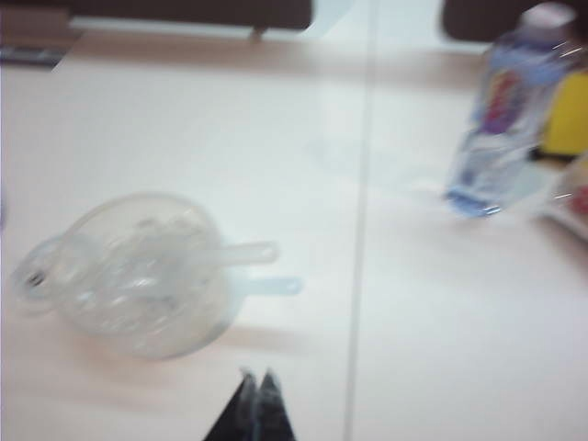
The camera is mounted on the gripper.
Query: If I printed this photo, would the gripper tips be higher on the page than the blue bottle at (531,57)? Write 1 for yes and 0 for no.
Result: 0.
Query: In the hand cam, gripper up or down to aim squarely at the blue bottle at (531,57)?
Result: Should be up.
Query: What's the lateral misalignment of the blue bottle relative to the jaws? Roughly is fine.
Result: 19 cm to the right, roughly.
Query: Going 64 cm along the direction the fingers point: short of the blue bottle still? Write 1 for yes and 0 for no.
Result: 0
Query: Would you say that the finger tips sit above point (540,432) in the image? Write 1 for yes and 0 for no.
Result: 1.
